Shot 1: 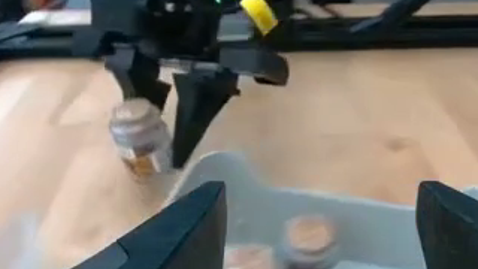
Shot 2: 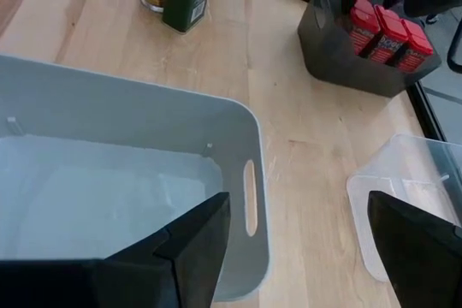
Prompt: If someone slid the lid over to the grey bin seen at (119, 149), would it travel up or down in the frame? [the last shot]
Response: down

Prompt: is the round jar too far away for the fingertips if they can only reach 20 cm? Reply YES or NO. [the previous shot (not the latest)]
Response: YES

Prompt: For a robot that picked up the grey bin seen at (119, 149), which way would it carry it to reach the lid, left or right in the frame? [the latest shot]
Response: right

